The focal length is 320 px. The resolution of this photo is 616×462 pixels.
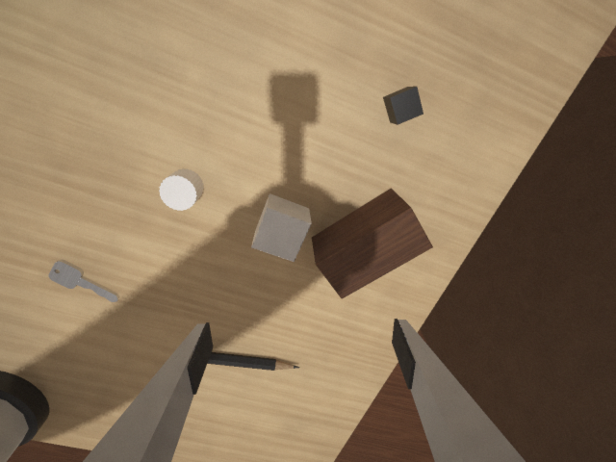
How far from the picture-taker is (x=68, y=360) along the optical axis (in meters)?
0.30

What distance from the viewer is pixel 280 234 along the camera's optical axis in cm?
22.8

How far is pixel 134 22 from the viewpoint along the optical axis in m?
0.20

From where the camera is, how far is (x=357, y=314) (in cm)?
30.1

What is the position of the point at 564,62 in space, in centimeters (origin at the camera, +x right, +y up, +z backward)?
(17.7, 11.7, -22.3)

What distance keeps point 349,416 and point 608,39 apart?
1166 mm

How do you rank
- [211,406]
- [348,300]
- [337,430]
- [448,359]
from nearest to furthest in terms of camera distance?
[348,300]
[211,406]
[337,430]
[448,359]

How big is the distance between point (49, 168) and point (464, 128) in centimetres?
30.4

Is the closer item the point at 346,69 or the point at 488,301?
the point at 346,69

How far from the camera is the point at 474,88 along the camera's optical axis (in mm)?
227

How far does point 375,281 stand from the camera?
28.7 centimetres

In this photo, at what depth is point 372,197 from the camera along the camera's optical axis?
0.26 meters

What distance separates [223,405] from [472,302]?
60.5 cm

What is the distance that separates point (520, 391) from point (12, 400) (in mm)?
702

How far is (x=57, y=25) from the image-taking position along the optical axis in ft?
0.65

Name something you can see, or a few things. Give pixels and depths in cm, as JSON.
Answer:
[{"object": "cap", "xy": [181, 189], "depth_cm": 22.3}, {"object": "key", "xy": [75, 277], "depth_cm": 26.6}, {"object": "block", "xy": [282, 228], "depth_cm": 22.6}, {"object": "pencil", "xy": [248, 362], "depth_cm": 30.6}, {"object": "cube", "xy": [403, 105], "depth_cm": 21.1}]

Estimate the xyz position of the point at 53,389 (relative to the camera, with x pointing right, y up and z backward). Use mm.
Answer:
(-251, -156, -318)
